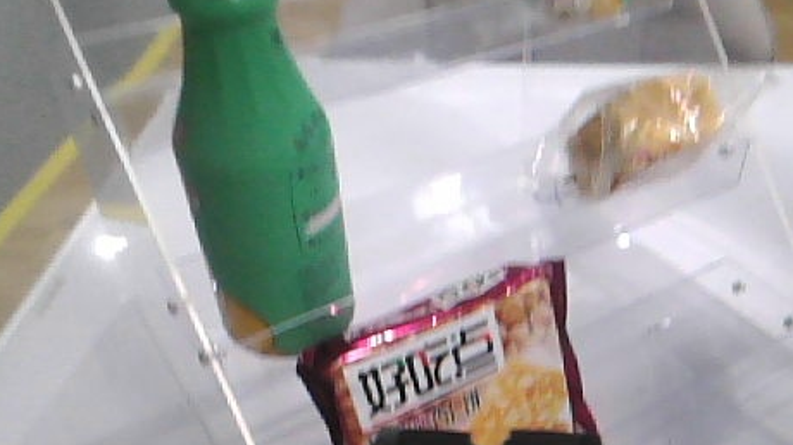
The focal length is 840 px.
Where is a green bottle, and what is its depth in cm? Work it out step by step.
Position in the image: (254, 138)
Endpoints: (175, 146), (329, 124)
Apparent size = sqrt((329 - 175)**2 + (146 - 124)**2) = 156 px
True size ~ 6.2 cm
Distance = focal length * true size / apparent size = 840 * 6.2 / 156 = 33.4 cm
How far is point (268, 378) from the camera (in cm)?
54.3
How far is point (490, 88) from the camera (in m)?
0.851
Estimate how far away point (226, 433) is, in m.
0.508
